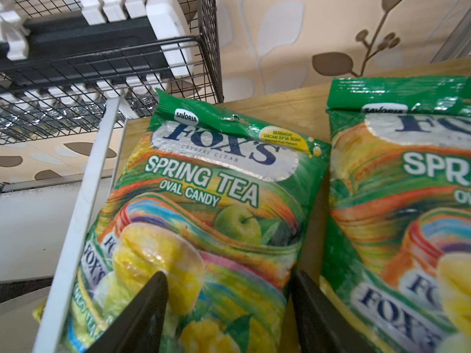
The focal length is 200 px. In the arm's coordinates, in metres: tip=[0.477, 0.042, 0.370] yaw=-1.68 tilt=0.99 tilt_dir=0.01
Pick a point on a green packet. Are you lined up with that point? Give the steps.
Green packet: pixel (210, 185)
Spot straight below the gripper: (228, 283)
Error right in the image ≈ -0.008 m
Error up in the image ≈ 0.043 m
Image right, in the arm's axes = (cos(yaw), sin(yaw)) = (cos(-1.68), sin(-1.68)) = (-0.109, -0.994)
Image up, in the arm's axes = (-sin(yaw), cos(yaw)) = (0.994, -0.109)
Move = error right · image right + error up · image up = -0.008 · (-0.109, -0.994) + 0.043 · (0.994, -0.109) = (0.044, 0.003) m
Goal = tip + move = (0.477, 0.042) + (0.044, 0.003) = (0.521, 0.045) m
Length of the move = √(0.044² + 0.003²) = 0.044 m
Lined up (within 0.02 m)? 0.044 ≥ 0.02, so no
